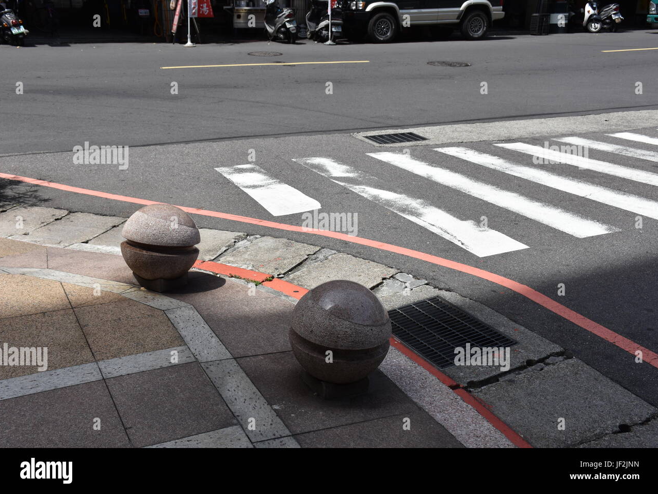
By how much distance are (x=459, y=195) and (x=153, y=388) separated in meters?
5.94

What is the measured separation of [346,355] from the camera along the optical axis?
15.5ft

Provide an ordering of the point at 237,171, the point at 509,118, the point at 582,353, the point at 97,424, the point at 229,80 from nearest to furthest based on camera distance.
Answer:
the point at 97,424
the point at 582,353
the point at 237,171
the point at 509,118
the point at 229,80

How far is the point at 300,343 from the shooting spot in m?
4.91

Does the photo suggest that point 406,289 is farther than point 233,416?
Yes

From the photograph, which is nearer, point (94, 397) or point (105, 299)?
point (94, 397)

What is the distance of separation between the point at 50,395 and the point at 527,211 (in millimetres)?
6444

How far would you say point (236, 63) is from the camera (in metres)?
19.8

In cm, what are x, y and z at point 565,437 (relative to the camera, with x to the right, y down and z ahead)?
(163, 131, 458)

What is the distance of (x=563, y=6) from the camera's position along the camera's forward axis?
30909 mm

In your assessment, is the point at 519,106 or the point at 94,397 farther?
the point at 519,106

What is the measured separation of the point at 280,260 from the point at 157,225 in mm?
1656

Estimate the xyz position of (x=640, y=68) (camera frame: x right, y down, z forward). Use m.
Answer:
(9.93, -5.67, 21.22)

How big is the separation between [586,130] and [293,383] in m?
10.8

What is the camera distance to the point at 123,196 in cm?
946

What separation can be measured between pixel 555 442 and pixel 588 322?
6.33 feet

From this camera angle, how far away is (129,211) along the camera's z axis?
8902 millimetres

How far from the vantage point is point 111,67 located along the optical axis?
60.3 feet

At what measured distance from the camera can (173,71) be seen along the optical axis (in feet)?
59.5

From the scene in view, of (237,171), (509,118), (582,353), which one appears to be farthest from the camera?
(509,118)

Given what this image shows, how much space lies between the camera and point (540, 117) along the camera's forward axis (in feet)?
47.9

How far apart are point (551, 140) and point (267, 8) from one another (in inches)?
638

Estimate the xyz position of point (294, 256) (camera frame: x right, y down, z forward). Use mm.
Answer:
(-394, 103, 7594)
